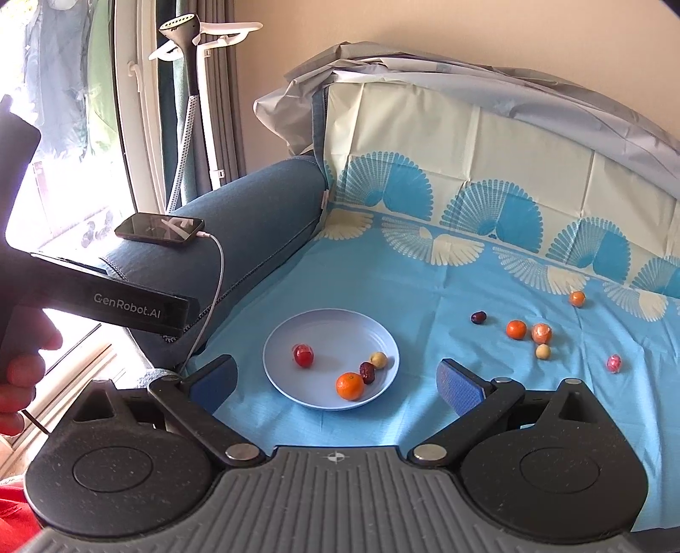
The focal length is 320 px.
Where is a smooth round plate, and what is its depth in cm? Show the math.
Location: (343, 338)
Edge pixels: (262, 359), (398, 359)
Span in pixels = 398 − 262 = 136 px
Real span ≈ 19.9 cm
Distance = focal length × real span / span in pixels = 320 × 19.9 / 136 = 46.8 cm
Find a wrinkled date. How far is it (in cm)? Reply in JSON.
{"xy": [366, 369], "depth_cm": 43.9}
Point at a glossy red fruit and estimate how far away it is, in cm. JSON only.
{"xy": [303, 354], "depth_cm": 45.0}
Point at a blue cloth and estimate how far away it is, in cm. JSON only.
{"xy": [426, 302], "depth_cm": 59.4}
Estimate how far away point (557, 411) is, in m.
0.06
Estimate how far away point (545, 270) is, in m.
0.67
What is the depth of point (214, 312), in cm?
50.3
